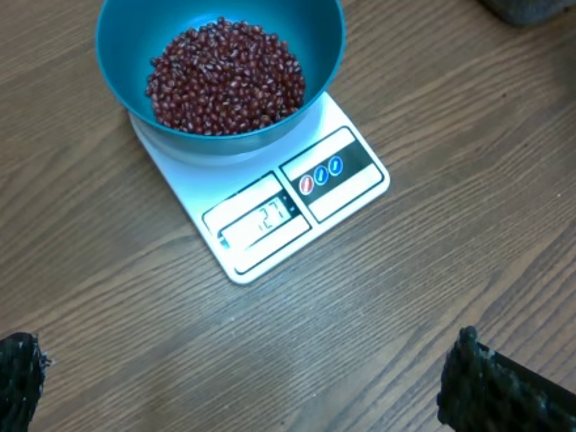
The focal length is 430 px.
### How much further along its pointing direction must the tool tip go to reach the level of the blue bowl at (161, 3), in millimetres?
290 millimetres

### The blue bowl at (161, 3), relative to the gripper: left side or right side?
Left

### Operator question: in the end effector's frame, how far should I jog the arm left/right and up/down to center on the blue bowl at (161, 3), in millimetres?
67 millimetres to the left / 70 millimetres up

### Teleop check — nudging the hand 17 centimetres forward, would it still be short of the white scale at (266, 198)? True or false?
True

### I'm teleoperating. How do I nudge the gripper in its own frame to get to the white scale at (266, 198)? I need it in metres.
0.014 metres to the right / 0.068 metres down / 0.232 metres forward

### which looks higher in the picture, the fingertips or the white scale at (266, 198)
The white scale at (266, 198)

